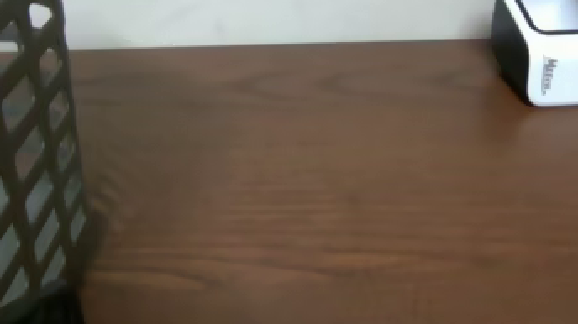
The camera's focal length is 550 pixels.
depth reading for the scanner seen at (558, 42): 0.45 m
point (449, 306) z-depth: 0.31 m
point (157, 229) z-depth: 0.37 m
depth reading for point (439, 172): 0.41 m
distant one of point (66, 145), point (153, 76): point (153, 76)
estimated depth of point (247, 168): 0.43 m
